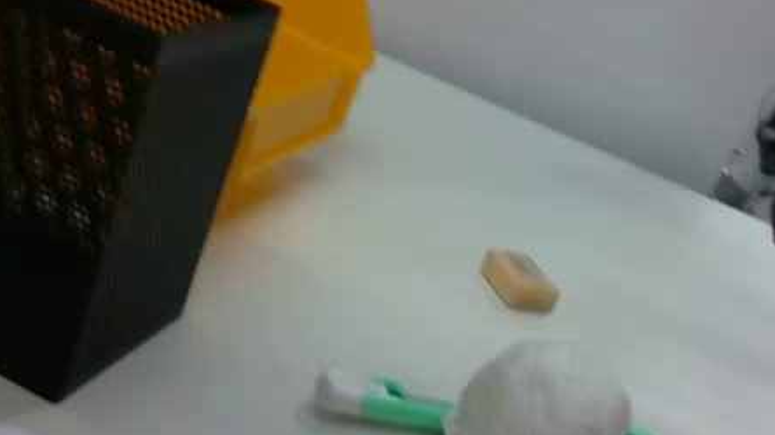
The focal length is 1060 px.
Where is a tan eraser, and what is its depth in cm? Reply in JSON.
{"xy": [517, 280], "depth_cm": 44.7}
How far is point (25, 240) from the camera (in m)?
0.277
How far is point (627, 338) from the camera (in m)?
0.461
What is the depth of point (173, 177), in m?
0.290
